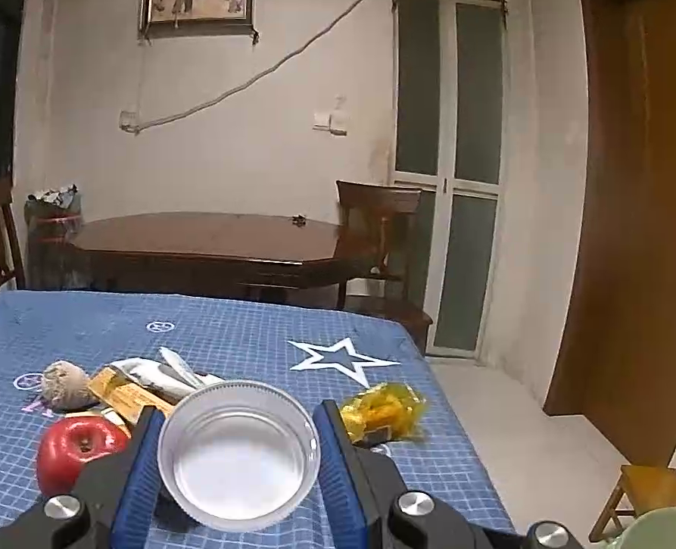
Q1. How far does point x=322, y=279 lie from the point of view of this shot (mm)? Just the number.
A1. 1262

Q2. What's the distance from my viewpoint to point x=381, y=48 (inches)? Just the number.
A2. 85.4

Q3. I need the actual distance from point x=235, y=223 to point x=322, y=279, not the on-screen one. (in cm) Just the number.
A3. 71.9

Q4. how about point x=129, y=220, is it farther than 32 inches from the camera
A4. yes

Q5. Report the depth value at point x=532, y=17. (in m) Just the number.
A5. 2.144

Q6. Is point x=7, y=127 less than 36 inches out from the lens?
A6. no

